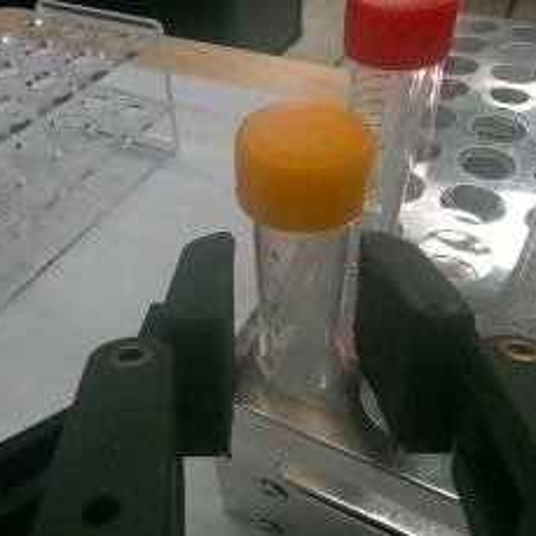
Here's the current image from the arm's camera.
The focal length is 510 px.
Input: Does nudging the orange cap at <303, 139> on its left side, as the camera sees it, move it closer or farther, relative to the red cap at <399, 29>?
a) closer
b) farther
Output: a
Input: Reading the objects left to right like words in a sentence, does the red cap at <399, 29> come before or after the orange cap at <303, 139>?
a) before
b) after
Output: b
